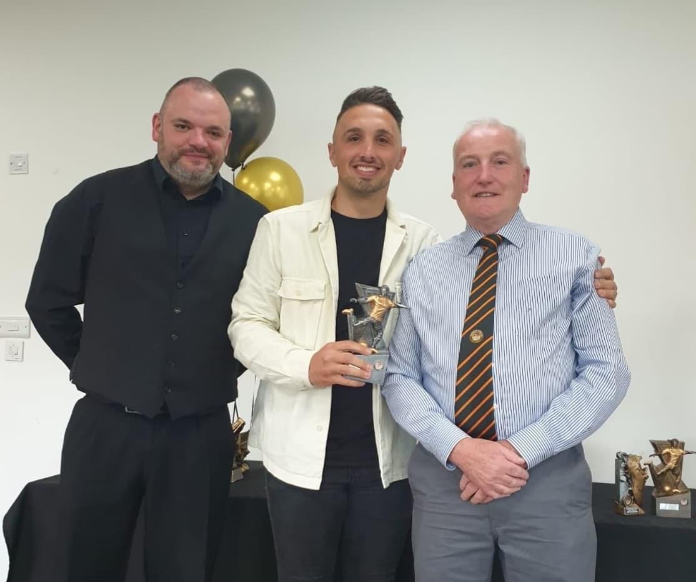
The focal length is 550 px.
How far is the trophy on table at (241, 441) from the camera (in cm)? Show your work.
Edge pixels: (235, 400), (234, 482)
Real size ≈ 34.1 cm
Size in the image = √((235 − 234)² + (482 − 400)²) = 82 px
Depth = focal length × real size / size in the image = 550 × 34.1 / 82 = 228.7 cm
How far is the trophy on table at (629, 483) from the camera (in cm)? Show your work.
Edge pixels: (631, 454), (631, 515)
Real size ≈ 22.2 cm
Size in the image = 515 − 454 = 61 px
Depth = focal length × real size / size in the image = 550 × 22.2 / 61 = 200.2 cm
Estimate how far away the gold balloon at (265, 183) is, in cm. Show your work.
Edge pixels: (234, 182), (302, 182)
Real size ≈ 29.1 cm
Size in the image = 302 − 234 = 68 px
Depth = focal length × real size / size in the image = 550 × 29.1 / 68 = 235.4 cm
